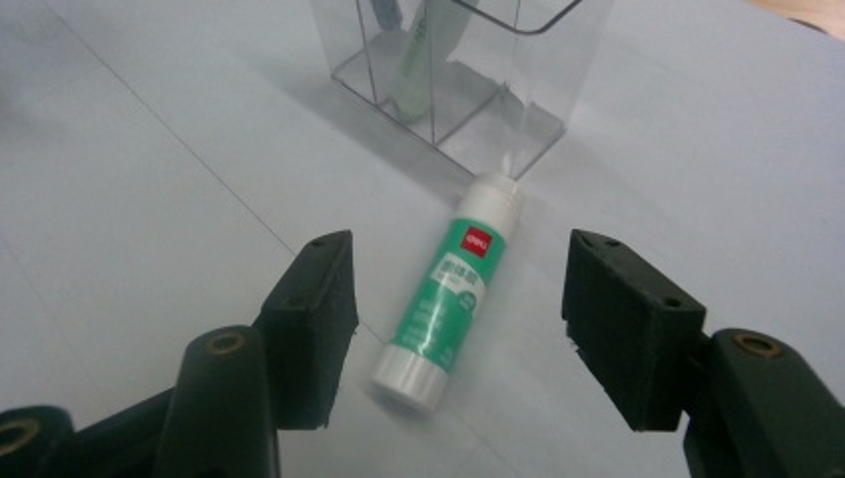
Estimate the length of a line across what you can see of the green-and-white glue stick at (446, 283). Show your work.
Physical size ≈ 2.2 cm
Edge pixels: (427, 274), (480, 300)
Size in pixels = √((480 − 427)² + (300 − 274)²) = 59 px
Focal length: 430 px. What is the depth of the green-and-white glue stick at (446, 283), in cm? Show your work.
Distance from the camera = focal length × physical size ÷ size in pixels = 430 × 2.2 ÷ 59 = 16.0 cm
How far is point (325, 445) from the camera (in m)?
0.158
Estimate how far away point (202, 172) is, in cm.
22.0
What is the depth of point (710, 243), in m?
0.190
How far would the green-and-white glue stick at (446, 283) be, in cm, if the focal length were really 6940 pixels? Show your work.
Distance from the camera = focal length × physical size ÷ size in pixels = 6940 × 2.2 ÷ 59 = 258.8 cm
